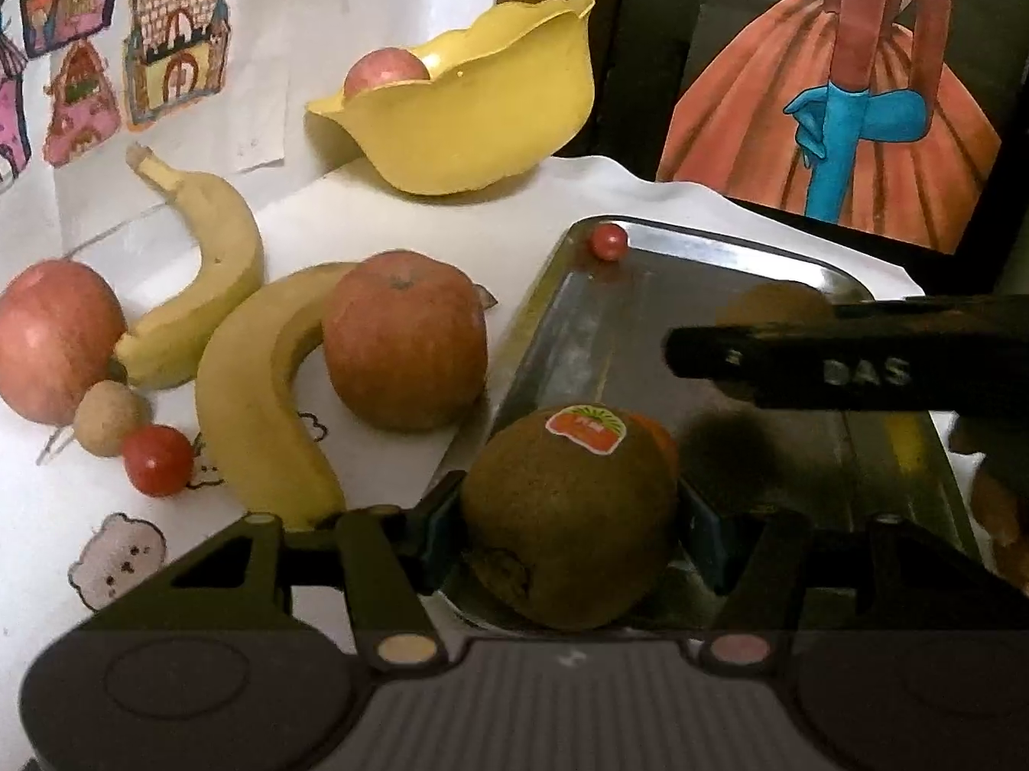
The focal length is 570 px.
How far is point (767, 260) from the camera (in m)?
0.371
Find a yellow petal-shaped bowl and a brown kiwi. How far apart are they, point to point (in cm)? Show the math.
Yellow petal-shaped bowl: pixel (478, 108), depth: about 30.8 cm
Brown kiwi: pixel (569, 513), depth: about 11.7 cm
Difference in the image plane: about 18.4 cm
Depth difference = 30.8 - 11.7 = 19.1 cm
Total distance = sqrt(difference in the image plane^2 + depth difference^2) = sqrt(18.4^2 + 19.1^2) = 26.5 cm
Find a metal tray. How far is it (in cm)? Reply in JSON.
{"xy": [722, 261], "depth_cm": 37.2}
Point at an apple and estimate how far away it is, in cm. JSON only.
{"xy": [386, 70], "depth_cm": 34.8}
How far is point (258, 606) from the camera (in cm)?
6.3
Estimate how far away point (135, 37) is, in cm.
18.9
